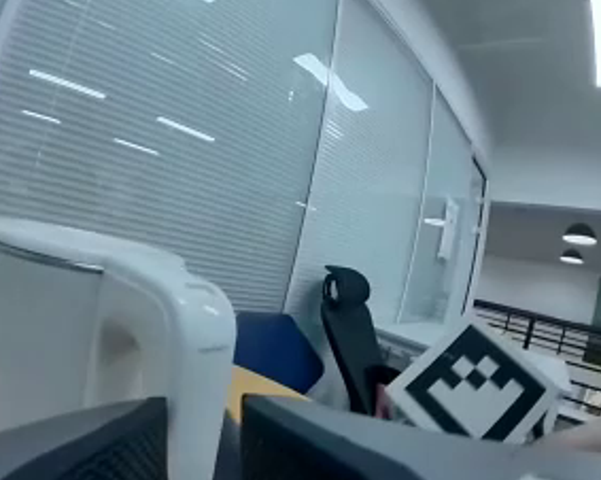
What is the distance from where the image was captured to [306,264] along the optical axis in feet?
4.273

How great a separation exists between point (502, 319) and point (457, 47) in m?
3.026

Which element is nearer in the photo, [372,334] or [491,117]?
[372,334]

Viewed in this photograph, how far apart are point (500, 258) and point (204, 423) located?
470.0cm

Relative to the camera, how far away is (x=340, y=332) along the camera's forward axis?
1.137m

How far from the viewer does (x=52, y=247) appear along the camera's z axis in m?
0.122

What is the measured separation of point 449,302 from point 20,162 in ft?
10.454

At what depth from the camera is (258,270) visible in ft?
3.664

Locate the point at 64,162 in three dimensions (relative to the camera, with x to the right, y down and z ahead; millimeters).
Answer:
(-546, -192, 610)

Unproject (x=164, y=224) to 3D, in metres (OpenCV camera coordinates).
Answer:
(-0.373, -0.046, 0.828)

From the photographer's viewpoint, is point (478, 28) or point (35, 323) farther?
point (478, 28)

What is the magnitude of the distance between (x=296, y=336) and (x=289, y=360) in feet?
0.341

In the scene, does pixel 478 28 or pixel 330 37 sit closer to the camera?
pixel 330 37

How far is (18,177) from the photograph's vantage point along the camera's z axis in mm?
531

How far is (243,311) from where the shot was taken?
106.8 cm

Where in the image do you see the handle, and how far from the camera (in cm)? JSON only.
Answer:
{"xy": [183, 364], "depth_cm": 10.3}

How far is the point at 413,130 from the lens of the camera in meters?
1.967

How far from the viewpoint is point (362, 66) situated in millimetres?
1497
